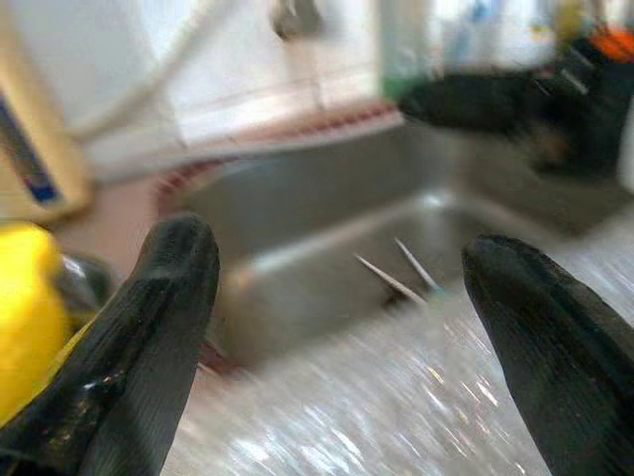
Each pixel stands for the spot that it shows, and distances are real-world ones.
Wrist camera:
Measure point (391, 339) to point (545, 272), straight line. ~6.9 centimetres
Of point (214, 176) and point (545, 272), which has the smaller depth? point (545, 272)
In this picture, how far from the camera is point (151, 83)? ~43.8 centimetres
Please tell me the depth of point (165, 278) as seen from the camera. ~7.3 centimetres
Which is at a greater distance from the camera, point (470, 55) or point (391, 339)? point (470, 55)
Point (529, 414): more than 4 centimetres from the lens or not? Return a boolean. true
